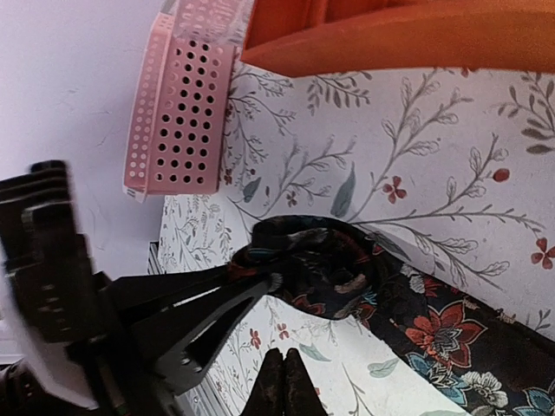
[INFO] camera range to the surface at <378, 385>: 5.7 in
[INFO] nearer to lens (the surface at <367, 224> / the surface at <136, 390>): the surface at <136, 390>
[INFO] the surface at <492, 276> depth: 4.0 in
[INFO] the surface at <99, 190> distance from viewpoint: 19.7 in
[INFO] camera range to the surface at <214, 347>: 5.8 in
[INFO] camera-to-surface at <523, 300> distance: 3.5 in
